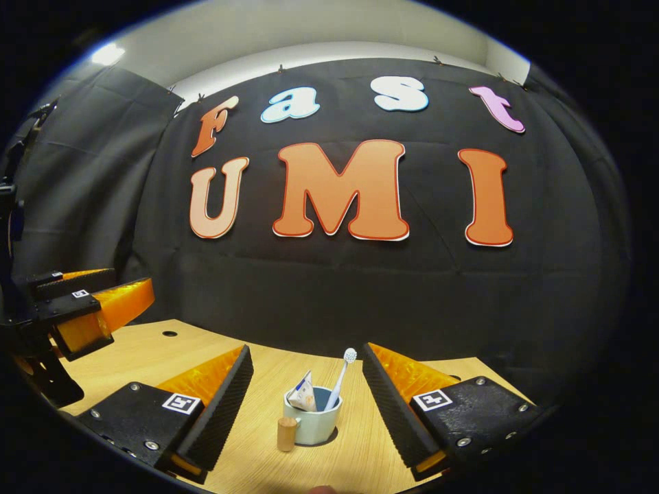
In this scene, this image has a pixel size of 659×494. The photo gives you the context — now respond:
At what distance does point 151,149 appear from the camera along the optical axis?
0.726 m

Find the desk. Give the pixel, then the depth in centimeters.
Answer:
[150,353], 35.6 centimeters

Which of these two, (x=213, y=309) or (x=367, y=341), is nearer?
(x=367, y=341)

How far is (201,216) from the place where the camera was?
0.697 m

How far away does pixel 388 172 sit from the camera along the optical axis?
513mm

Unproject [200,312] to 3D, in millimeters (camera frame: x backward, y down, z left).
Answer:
(-679, 277, 476)

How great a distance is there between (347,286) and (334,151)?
0.412m

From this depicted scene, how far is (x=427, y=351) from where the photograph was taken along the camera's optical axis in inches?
18.93

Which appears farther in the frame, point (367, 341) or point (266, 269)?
point (266, 269)

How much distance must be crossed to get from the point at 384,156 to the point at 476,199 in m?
0.266

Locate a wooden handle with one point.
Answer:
(287,434)

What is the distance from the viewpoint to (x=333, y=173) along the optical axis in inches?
21.70

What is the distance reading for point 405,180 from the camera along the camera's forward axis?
0.502 m

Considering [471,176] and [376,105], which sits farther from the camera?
[376,105]

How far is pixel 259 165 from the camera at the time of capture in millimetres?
627

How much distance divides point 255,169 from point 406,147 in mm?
458

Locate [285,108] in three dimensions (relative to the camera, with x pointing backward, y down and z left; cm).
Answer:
(-63.0, -56.9, 13.8)

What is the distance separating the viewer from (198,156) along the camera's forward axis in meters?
0.741

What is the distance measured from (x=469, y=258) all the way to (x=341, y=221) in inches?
13.43
